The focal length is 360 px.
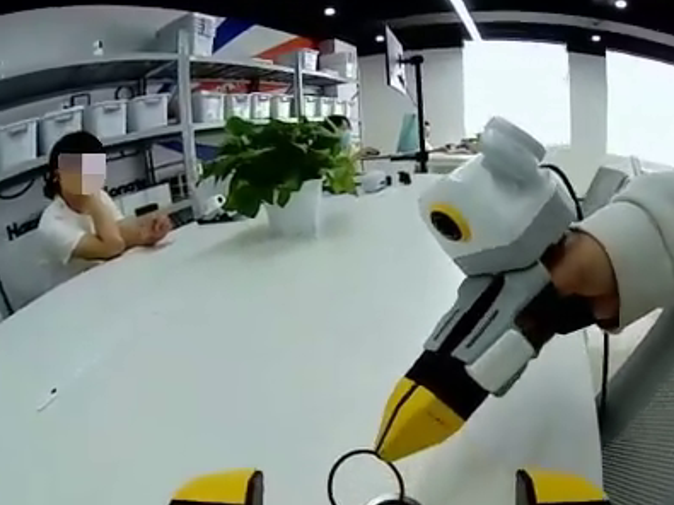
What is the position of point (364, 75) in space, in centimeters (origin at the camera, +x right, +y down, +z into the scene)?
(33.8, -303.9, 565.7)

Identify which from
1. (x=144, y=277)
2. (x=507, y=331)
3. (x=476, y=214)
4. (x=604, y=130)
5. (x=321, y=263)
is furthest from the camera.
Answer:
(x=604, y=130)

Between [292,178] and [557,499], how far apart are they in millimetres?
793

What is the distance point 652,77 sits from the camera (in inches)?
136.09

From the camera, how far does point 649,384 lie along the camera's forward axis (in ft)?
0.63

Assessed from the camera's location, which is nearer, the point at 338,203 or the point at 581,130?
the point at 338,203

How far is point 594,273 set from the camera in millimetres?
169

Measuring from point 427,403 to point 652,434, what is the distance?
19.2 cm

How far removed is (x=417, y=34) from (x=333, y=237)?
5707 mm

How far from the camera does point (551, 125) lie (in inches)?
178.47

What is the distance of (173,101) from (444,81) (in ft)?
14.12

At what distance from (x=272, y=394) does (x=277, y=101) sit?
11.258 ft

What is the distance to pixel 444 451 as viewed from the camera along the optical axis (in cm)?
22.8

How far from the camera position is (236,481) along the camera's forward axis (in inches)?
3.56

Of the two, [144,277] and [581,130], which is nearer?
[144,277]

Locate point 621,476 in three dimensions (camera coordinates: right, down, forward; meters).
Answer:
(0.207, 0.162, 0.164)

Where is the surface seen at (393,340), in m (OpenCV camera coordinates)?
(0.061, 0.096, 0.385)

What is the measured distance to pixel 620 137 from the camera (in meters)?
4.03

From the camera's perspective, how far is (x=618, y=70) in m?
3.75

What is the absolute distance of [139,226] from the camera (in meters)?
1.04

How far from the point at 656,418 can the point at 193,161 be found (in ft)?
8.96

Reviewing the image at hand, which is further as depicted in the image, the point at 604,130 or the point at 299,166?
the point at 604,130

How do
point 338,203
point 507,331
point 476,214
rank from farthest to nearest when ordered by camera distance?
point 338,203 > point 476,214 > point 507,331
